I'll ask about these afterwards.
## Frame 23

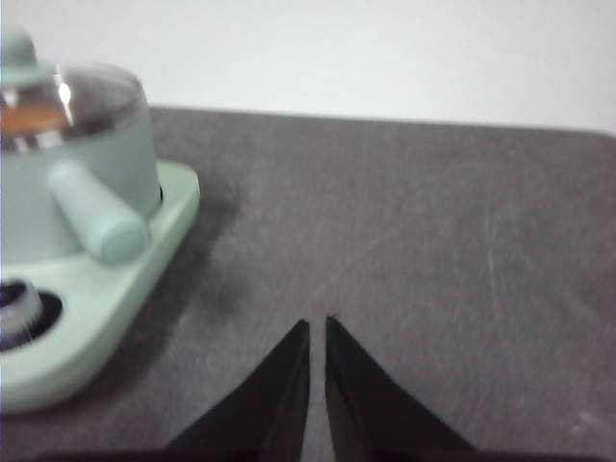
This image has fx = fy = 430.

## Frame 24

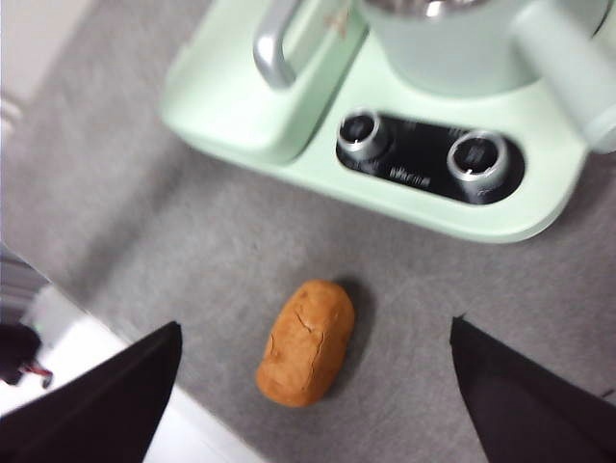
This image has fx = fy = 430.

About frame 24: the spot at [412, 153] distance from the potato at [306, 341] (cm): 14.9
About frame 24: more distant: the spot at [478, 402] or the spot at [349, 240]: spot at [349, 240]
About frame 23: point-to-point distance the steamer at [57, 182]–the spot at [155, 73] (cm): 49.9
